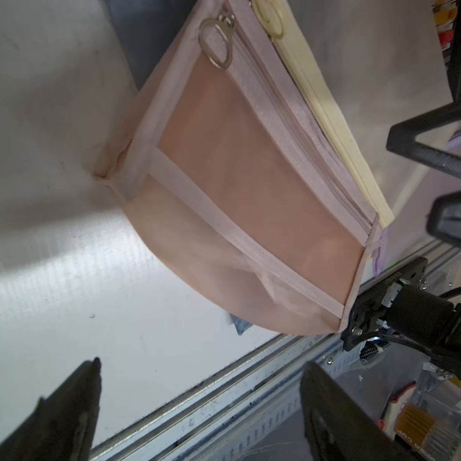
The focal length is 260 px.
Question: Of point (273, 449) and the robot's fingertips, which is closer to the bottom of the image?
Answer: point (273, 449)

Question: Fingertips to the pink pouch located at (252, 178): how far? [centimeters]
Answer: 10.7

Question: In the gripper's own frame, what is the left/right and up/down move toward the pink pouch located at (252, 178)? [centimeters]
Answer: right by 3.2 / up by 4.2

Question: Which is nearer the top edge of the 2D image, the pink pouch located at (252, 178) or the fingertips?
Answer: the pink pouch located at (252, 178)

